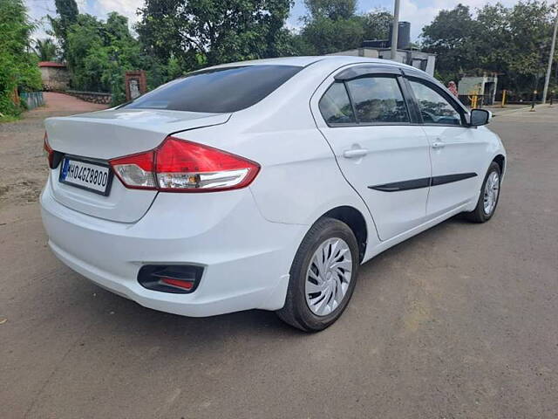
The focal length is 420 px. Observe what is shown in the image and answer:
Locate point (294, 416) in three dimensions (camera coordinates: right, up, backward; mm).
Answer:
(72, -972, -1962)

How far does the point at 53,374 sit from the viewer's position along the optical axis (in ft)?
7.39

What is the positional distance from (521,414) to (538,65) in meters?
41.5

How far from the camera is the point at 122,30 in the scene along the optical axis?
32.8 meters

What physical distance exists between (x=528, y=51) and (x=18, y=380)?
4255cm

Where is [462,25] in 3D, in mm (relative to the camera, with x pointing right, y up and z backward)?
(17091, 17091, -38938)

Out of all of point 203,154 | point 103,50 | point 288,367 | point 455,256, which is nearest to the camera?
point 203,154

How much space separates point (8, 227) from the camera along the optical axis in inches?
182

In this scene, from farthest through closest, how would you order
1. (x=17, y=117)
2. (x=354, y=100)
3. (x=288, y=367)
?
(x=17, y=117) → (x=354, y=100) → (x=288, y=367)

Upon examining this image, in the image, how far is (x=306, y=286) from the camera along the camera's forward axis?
2.42m

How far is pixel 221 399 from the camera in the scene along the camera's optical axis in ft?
6.79

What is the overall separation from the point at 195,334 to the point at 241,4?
16972 mm

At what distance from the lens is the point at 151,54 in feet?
67.6

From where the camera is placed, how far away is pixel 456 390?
211cm

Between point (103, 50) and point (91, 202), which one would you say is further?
point (103, 50)

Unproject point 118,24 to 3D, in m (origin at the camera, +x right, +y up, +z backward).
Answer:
(-12.73, 14.59, -33.09)

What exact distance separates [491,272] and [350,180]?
1.71m

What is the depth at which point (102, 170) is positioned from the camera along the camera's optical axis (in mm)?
2195

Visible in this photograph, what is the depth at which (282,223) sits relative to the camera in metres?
2.16

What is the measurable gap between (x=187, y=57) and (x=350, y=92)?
687 inches

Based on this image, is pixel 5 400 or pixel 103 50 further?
pixel 103 50

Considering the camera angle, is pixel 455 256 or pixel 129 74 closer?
pixel 455 256

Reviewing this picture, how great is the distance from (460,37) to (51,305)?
4417cm
